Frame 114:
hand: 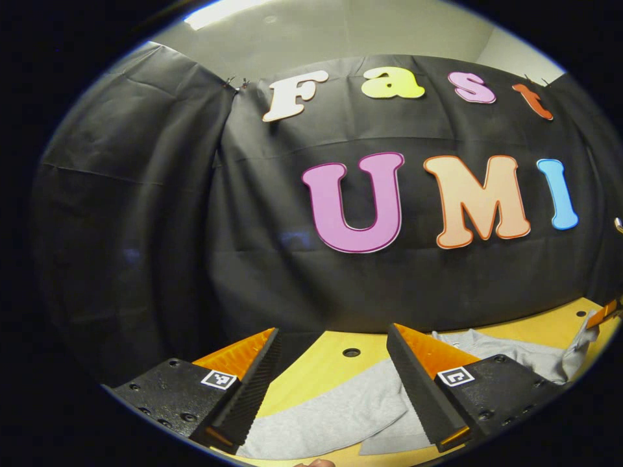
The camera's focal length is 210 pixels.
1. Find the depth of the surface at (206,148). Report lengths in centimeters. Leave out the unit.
68.1
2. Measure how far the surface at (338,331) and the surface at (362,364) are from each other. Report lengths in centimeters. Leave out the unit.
21.7
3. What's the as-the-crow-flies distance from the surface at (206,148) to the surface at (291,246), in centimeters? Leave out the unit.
55.2
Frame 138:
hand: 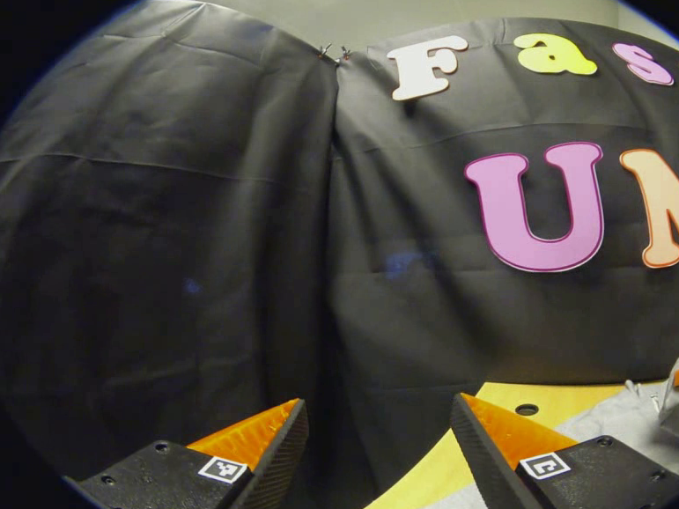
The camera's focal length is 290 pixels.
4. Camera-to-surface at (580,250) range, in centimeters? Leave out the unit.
43.5
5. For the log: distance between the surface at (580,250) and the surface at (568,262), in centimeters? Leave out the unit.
4.3
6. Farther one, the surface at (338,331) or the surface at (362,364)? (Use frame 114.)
surface at (338,331)
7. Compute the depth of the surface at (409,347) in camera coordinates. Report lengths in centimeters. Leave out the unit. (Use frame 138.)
66.7
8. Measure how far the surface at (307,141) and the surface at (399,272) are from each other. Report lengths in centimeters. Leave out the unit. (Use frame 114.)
57.6
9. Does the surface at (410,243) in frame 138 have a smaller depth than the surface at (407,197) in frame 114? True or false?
False.
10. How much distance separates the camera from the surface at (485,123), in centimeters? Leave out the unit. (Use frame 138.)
57.3
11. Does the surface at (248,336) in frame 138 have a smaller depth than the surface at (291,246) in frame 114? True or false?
True.
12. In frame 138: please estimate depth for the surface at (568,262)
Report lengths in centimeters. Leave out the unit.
45.5
